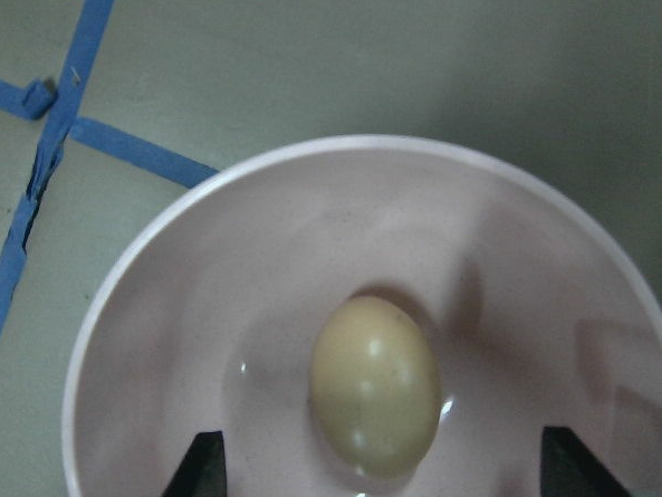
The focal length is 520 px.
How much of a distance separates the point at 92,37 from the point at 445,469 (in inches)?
7.90

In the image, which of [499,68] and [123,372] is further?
[499,68]

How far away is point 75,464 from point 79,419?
11 mm

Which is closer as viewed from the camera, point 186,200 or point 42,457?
point 186,200

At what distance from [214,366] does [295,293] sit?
0.125 ft

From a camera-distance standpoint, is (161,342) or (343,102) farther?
(343,102)

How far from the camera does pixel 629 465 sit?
133 millimetres

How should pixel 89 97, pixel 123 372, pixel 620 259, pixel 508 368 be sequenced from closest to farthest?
pixel 620 259, pixel 123 372, pixel 508 368, pixel 89 97

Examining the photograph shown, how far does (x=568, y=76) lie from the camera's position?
18.1 cm

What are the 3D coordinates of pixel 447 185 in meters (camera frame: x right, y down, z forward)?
(0.031, -0.017, 0.136)

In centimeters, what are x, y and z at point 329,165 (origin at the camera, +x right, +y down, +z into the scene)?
(0.0, -2.1, 13.0)

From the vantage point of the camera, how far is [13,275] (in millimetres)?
199

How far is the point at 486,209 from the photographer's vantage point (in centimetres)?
13.9

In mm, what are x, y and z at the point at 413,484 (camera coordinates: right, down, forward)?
(30, 85, 185)

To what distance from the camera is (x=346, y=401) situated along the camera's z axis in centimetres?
15.6

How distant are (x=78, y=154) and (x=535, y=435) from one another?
0.614ft

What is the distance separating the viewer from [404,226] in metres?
0.168

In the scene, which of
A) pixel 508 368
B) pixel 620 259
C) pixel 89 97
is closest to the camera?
pixel 620 259

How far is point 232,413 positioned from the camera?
186 millimetres

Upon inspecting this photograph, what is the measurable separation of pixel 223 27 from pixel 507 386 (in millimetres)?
159

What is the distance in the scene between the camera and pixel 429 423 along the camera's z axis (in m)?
0.156

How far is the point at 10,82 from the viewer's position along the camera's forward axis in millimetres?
192
